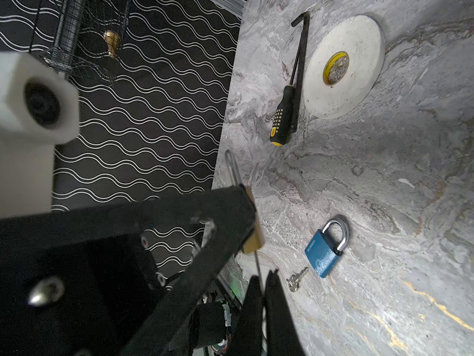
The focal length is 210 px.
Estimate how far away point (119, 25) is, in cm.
54.1
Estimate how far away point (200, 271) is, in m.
0.077
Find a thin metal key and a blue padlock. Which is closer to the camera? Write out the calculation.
Thin metal key: at (294, 282), depth: about 28.1 cm
Blue padlock: at (324, 253), depth: about 23.6 cm
Depths: 23.6 < 28.1
Closer to the camera: blue padlock
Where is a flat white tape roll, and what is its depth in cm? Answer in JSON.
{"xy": [355, 47], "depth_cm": 25.2}
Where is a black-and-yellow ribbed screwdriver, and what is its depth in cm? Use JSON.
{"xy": [281, 119], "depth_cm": 33.6}
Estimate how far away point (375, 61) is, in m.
0.227
